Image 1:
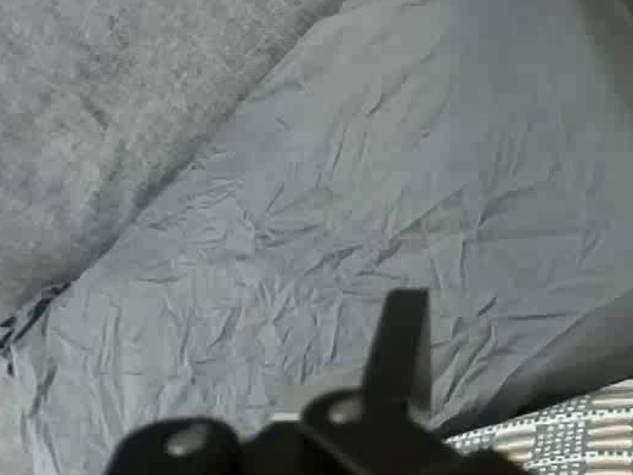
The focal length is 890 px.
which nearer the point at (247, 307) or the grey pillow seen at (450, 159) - The grey pillow seen at (450, 159)
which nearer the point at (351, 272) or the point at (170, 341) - The point at (351, 272)
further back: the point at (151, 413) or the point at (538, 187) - The point at (151, 413)
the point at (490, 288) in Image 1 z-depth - 57.6 cm
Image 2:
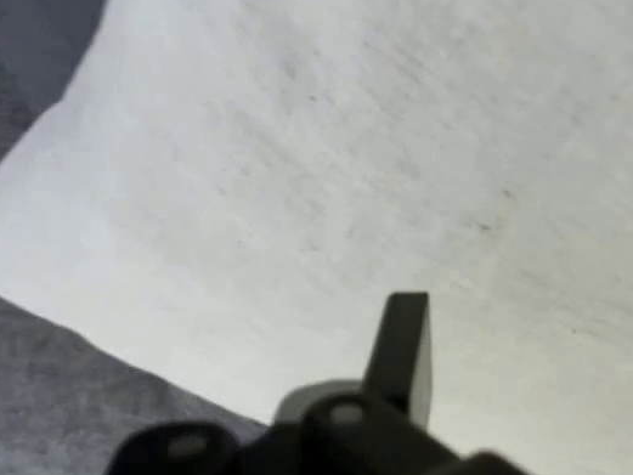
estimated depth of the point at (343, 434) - 11.2 cm
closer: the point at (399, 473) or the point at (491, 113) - The point at (399, 473)
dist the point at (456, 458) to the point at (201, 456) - 3.0 cm
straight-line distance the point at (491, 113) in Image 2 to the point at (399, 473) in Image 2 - 17.8 cm
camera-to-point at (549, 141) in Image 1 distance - 54.4 cm
